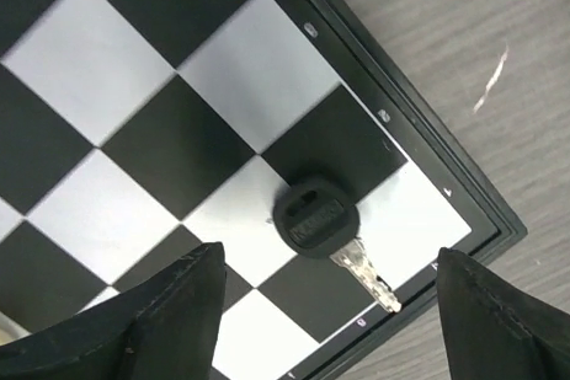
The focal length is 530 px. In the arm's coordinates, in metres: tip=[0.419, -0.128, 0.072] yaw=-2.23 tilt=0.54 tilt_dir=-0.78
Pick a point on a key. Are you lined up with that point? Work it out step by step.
Key: pixel (314, 209)
Going straight down, the gripper lands at: (321, 215)
Offset right in the picture ~ -0.002 m
Offset up in the picture ~ 0.002 m
Picture right, in the arm's axes = (cos(yaw), sin(yaw)) = (cos(-2.23), sin(-2.23)) = (-0.612, -0.790)
Picture up, in the arm's axes = (-sin(yaw), cos(yaw)) = (0.790, -0.612)
Move = offset right * picture right + offset up * picture up = -0.002 * (-0.612, -0.790) + 0.002 * (0.790, -0.612) = (0.003, 0.000) m
New position = tip + move = (0.419, -0.128) + (0.003, 0.000) = (0.422, -0.128) m
Length of the move = sqrt(0.003**2 + 0.000**2) = 0.003 m
Lined up (within 0.02 m)? 0.003 < 0.02, so yes
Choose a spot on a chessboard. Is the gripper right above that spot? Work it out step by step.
Chessboard: pixel (101, 65)
Going straight down, the gripper lands at: (321, 215)
Offset right in the picture ~ -0.066 m
Offset up in the picture ~ 0.049 m
Picture right, in the arm's axes = (cos(yaw), sin(yaw)) = (cos(-2.23), sin(-2.23)) = (-0.612, -0.790)
Picture up, in the arm's axes = (-sin(yaw), cos(yaw)) = (0.790, -0.612)
Move = offset right * picture right + offset up * picture up = -0.066 * (-0.612, -0.790) + 0.049 * (0.790, -0.612) = (0.079, 0.022) m
New position = tip + move = (0.419, -0.128) + (0.079, 0.022) = (0.498, -0.106) m
Length of the move = sqrt(0.079**2 + 0.022**2) = 0.082 m
Lined up (within 0.02 m)? 0.082 >= 0.02, so no
